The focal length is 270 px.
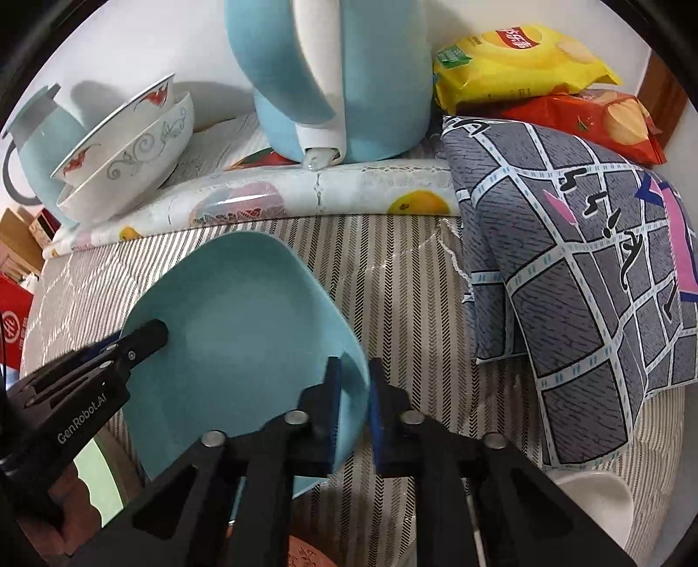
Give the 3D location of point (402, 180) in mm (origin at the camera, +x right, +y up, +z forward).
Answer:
(28, 68, 145)

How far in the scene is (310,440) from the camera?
0.070 meters

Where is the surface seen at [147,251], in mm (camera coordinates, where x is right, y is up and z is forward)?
(-184, 41, 184)

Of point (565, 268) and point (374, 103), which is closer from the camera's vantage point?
point (565, 268)

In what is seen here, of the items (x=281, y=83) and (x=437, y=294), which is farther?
(x=437, y=294)

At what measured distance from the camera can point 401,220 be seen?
16.7 centimetres

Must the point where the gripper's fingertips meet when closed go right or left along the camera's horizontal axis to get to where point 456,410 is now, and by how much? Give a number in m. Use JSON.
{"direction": "right", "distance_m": 0.051}

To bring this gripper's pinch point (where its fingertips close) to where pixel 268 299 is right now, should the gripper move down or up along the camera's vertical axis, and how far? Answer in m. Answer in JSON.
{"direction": "up", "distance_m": 0.035}

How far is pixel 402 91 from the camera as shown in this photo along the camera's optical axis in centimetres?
13.5

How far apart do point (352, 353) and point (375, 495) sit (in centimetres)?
7.6

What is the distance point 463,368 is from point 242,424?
123 mm

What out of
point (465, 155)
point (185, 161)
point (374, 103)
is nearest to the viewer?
point (465, 155)

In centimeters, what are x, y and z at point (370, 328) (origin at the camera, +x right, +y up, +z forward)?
(0.9, -1.6, 14.2)

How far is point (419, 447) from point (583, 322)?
0.241 feet

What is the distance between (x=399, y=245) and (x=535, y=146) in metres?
0.103

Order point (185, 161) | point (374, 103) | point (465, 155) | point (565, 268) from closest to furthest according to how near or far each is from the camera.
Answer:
point (565, 268) → point (465, 155) → point (374, 103) → point (185, 161)

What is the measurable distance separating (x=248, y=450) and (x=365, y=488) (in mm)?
77

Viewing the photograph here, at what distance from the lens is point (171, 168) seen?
206 millimetres

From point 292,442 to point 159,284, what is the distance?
0.433ft

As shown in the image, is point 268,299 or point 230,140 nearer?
point 268,299

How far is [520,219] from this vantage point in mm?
90

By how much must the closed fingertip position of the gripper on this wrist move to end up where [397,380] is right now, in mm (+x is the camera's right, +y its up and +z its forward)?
(21, -6, 1)

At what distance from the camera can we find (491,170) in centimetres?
9.8

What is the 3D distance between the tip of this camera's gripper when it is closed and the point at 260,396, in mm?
54

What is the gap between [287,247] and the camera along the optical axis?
131 mm

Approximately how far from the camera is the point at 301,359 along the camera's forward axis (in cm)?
13.4

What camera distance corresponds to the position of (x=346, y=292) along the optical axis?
15.1 centimetres
